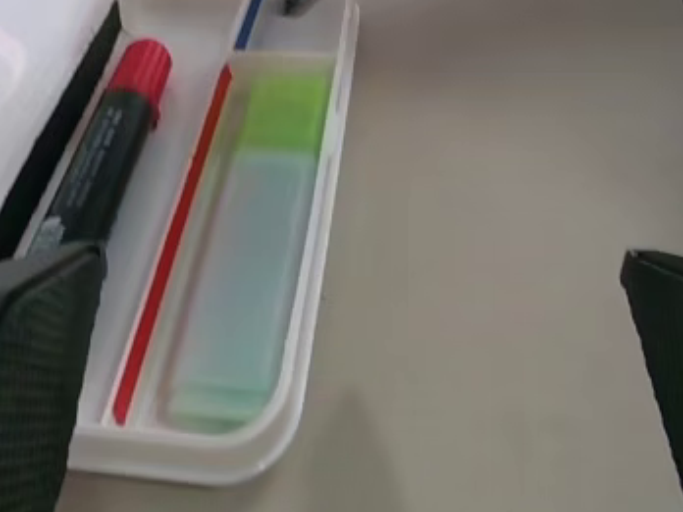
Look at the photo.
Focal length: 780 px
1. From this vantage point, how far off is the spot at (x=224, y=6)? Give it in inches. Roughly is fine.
About 11 inches from the camera.
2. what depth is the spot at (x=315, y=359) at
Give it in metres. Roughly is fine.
0.20 metres from the camera.
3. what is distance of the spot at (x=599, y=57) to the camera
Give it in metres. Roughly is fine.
I'd estimate 0.27 metres.
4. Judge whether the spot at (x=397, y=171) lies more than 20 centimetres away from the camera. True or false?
true
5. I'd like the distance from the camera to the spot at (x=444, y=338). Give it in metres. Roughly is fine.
I'd estimate 0.20 metres.
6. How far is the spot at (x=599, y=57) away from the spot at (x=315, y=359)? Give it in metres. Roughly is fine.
They're about 0.16 metres apart.
